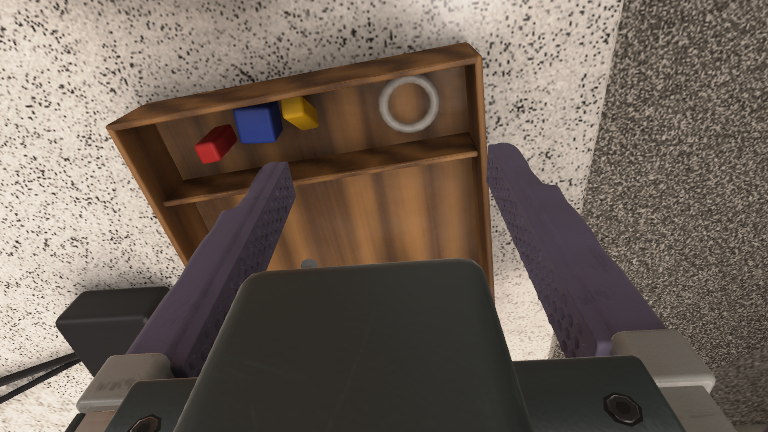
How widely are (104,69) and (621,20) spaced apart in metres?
1.188

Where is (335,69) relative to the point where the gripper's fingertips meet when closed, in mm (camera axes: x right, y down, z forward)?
(-38, -89, 129)

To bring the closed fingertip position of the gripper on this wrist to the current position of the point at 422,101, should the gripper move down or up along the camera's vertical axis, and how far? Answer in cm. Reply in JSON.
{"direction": "up", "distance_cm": 7.1}

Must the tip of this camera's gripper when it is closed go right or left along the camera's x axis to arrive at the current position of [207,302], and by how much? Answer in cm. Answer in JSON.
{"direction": "left", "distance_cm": 4.4}

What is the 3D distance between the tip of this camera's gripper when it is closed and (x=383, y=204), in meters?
0.198

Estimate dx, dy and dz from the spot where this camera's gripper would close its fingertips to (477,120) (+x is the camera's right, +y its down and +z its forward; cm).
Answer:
(6.3, -4.7, 10.9)

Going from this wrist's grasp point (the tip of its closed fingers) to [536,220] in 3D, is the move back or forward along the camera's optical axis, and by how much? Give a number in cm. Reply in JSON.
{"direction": "back", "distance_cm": 5.5}

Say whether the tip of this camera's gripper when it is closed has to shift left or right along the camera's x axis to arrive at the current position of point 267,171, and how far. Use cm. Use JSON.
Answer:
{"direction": "left", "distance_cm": 4.7}

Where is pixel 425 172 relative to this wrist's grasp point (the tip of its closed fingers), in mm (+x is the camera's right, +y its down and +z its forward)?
(34, -19, 180)

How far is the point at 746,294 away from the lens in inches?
61.04

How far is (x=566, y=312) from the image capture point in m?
0.091

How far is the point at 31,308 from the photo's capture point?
0.449 m

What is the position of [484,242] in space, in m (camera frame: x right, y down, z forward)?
(0.084, 0.022, 0.336)

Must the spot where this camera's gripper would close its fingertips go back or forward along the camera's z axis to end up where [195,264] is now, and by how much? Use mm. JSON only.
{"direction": "back", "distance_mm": 59}

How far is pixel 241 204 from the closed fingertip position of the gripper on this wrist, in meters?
0.061

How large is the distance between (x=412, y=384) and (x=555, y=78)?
1.073ft

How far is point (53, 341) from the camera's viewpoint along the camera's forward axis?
0.478 m

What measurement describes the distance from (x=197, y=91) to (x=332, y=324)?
0.330 metres

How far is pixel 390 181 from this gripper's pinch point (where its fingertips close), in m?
0.186

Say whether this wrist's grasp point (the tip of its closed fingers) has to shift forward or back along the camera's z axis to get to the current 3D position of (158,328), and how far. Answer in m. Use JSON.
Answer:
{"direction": "back", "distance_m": 0.078}
